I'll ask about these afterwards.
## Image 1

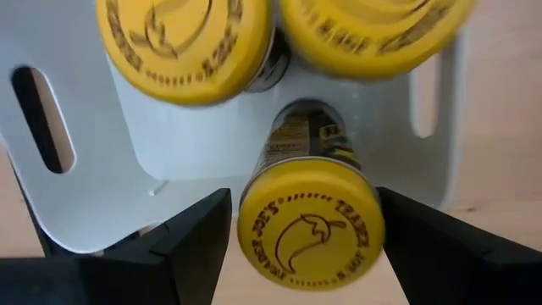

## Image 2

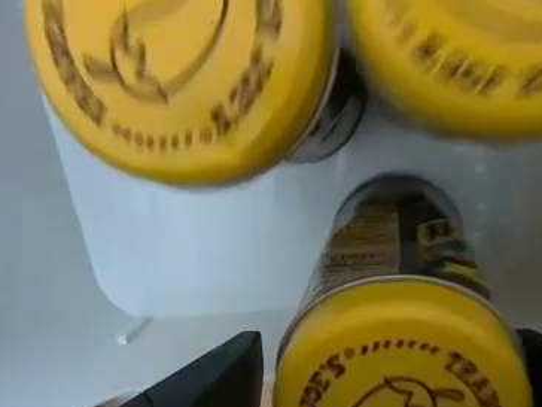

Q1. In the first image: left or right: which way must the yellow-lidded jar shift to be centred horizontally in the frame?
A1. Left

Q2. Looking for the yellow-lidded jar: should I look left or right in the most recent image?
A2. Right

